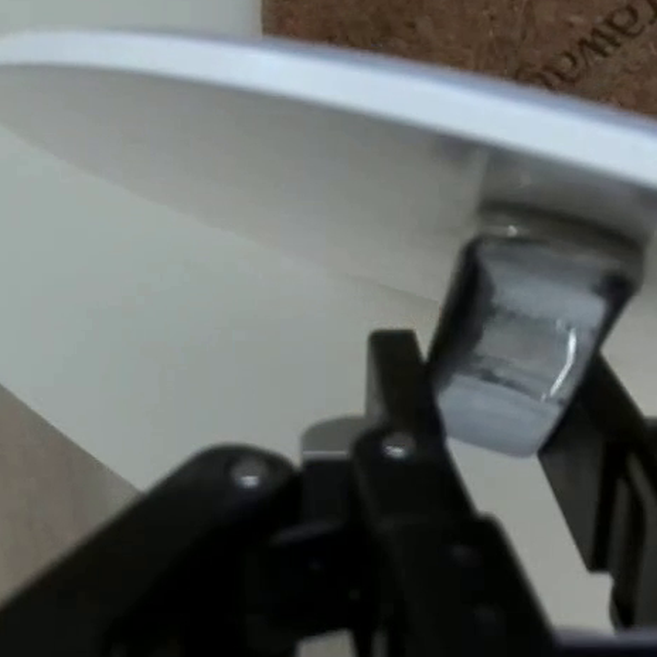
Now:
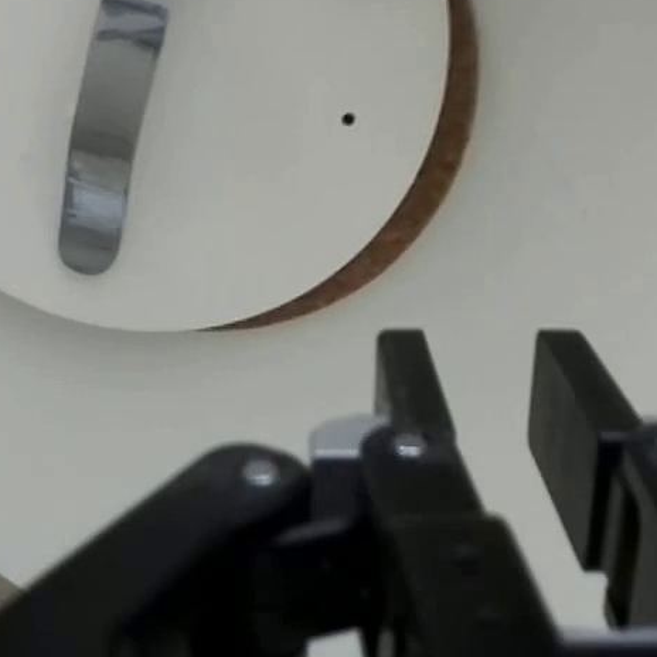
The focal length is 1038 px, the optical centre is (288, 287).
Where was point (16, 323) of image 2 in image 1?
hidden
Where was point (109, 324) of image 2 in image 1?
hidden
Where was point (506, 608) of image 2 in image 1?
on the gripper
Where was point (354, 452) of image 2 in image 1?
on the gripper
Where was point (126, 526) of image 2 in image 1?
on the gripper
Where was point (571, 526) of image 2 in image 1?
on the gripper
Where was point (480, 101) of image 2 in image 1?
out of view
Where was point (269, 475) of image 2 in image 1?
on the gripper
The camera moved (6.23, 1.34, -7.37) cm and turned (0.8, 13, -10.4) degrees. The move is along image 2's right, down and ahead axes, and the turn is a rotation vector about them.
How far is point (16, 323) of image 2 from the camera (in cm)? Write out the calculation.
Match in image 1: hidden, so can't triangulate
Estimated depth ≈ 40.0 cm
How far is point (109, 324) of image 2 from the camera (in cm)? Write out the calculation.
Match in image 1: hidden, so can't triangulate
Estimated depth ≈ 38.6 cm
